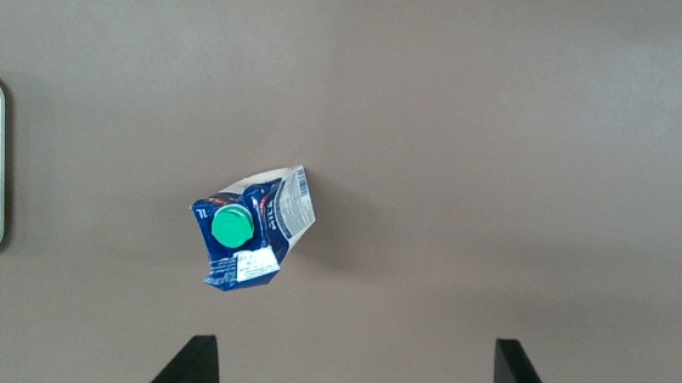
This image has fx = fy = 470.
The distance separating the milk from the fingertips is 237 mm.
